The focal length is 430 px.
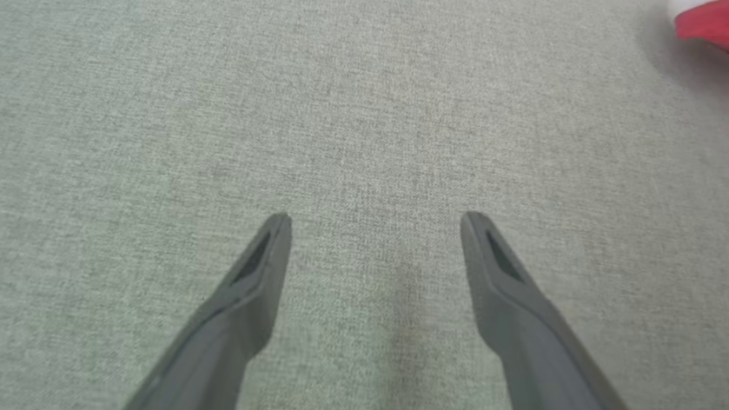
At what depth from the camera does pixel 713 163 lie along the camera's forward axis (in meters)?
0.19

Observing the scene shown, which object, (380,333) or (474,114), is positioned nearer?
(380,333)

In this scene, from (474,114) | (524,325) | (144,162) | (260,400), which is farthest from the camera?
(474,114)

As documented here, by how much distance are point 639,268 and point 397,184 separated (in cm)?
9.7

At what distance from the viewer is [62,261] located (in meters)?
0.13

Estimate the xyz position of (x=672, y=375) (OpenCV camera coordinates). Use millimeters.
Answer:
(105, 58, 136)

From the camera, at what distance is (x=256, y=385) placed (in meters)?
0.12

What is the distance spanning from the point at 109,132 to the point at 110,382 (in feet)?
0.29

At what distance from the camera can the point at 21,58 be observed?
0.17 metres

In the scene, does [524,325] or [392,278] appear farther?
[392,278]

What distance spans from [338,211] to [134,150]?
3.00 inches

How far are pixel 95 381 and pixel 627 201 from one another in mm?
200

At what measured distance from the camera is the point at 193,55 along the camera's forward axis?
0.584ft

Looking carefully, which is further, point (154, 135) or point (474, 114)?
point (474, 114)

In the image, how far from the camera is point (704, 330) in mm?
145

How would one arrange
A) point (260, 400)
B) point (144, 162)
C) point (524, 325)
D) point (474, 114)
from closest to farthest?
1. point (524, 325)
2. point (260, 400)
3. point (144, 162)
4. point (474, 114)

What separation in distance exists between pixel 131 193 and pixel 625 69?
0.24 meters

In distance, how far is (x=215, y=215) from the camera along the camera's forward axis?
5.59 inches

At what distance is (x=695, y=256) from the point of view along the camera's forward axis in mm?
161

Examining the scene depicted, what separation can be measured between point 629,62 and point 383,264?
193mm

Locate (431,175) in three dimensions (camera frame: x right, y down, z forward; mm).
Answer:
(26, -11, 161)

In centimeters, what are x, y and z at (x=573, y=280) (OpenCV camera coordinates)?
(7.5, 2.7, 14.8)

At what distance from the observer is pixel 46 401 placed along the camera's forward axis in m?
0.11
